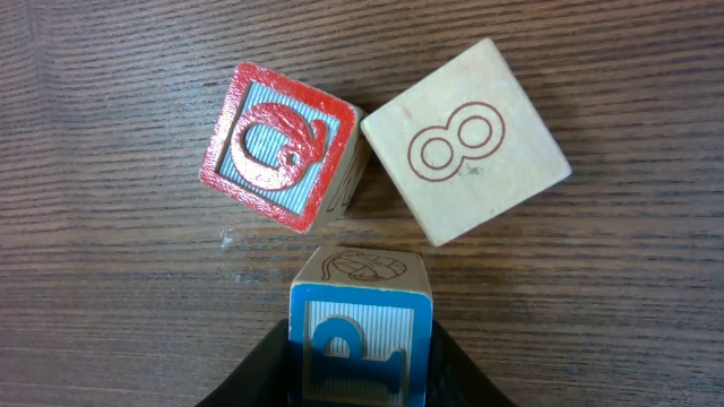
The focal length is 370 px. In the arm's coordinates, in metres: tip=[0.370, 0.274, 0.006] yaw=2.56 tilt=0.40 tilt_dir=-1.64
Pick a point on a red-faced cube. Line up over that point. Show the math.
Red-faced cube: pixel (287, 152)
Spot straight below the gripper: (357, 337)
Error right in the image ≈ -0.012 m
Error up in the image ≈ 0.047 m
Image right, in the arm's axes = (cos(yaw), sin(yaw)) = (cos(2.56), sin(2.56)) = (-0.836, 0.549)
Image up, in the arm's axes = (-sin(yaw), cos(yaw)) = (-0.549, -0.836)
Move = error right * image right + error up * image up = -0.012 * (-0.836, 0.549) + 0.047 * (-0.549, -0.836) = (-0.016, -0.046) m
Goal = tip + move = (0.370, 0.274) + (-0.016, -0.046) = (0.354, 0.228) m
Distance to move = sqrt((-0.016)^2 + (-0.046)^2) = 0.049 m
Lined up before the move (within 0.02 m)? 0.049 >= 0.02, so no
